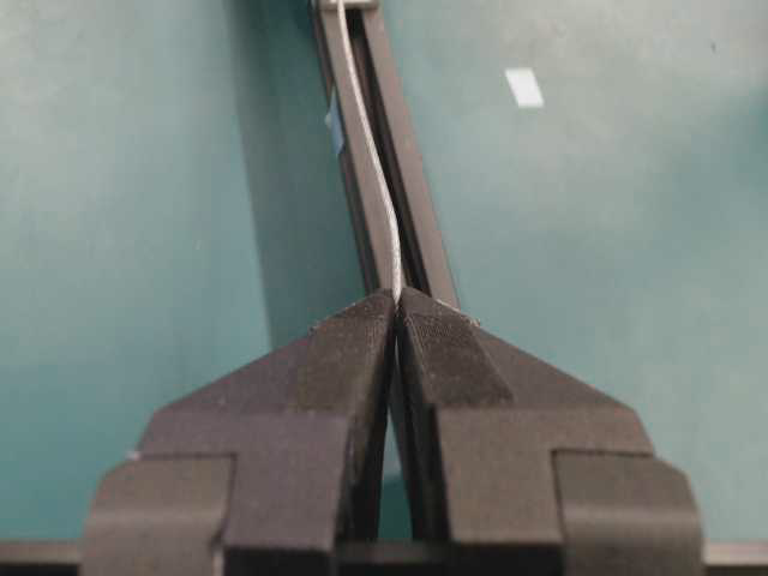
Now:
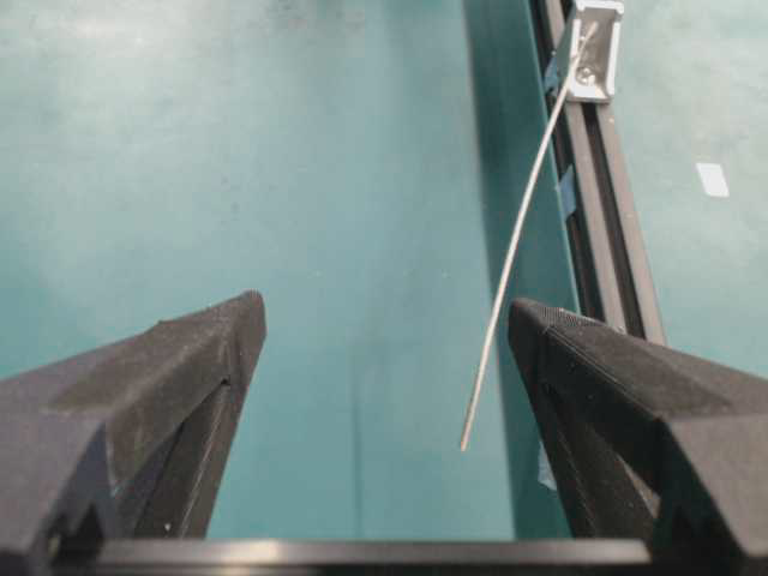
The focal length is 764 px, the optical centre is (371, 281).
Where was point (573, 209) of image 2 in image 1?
[341, 144]
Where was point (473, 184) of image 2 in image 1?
[233, 126]
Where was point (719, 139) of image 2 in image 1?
[529, 39]
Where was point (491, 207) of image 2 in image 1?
[256, 152]
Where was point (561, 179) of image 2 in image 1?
[329, 108]
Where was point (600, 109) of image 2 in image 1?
[367, 16]
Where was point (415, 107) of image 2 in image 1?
[157, 38]
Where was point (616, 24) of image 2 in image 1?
out of view
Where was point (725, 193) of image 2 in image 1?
[539, 102]
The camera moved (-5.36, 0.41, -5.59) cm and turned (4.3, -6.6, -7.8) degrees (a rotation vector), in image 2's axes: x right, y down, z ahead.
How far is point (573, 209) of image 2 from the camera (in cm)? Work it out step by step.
In image 1: (341, 144)
Lens distortion: small
With the camera's turn undone = (341, 144) rotated by (-4.3, 6.6, 7.8) degrees = (444, 205)
Parallax in x = 444 − 573 = -129 px
Pixels from centre = 444 − 371 = 73 px
Depth = (focal length × move right − pixels from centre × move ahead) / parallax = (764 × (-5.36) − 73 × (-5.59)) / (-129) = (-4095.04 − (-408.07)) / (-129) = -3686.97 / (-129) = 28.6 cm
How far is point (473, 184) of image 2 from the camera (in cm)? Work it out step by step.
In image 1: (233, 126)
Lens distortion: small
With the camera's turn undone = (233, 126) rotated by (-4.3, 6.6, 7.8) degrees = (341, 175)
Parallax in x = 341 − 473 = -132 px
Pixels from centre = 341 − 371 = -30 px
Depth = (focal length × move right − pixels from centre × move ahead) / parallax = (764 × (-5.36) − (-30) × (-5.59)) / (-132) = (-4095.04 − 167.7) / (-132) = -4262.74 / (-132) = 32.3 cm
